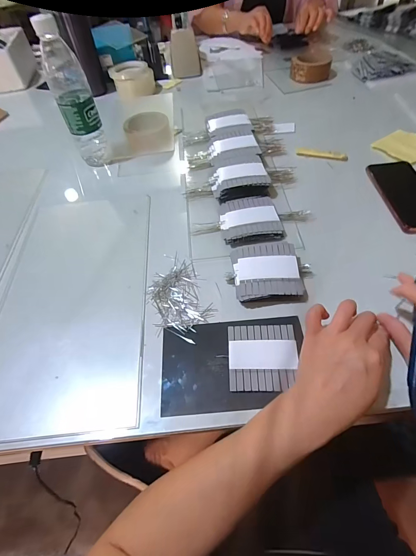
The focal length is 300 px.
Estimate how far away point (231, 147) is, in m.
0.56
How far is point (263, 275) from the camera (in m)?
0.39
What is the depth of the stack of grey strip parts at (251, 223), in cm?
47.1
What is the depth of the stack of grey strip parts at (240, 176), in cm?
51.9
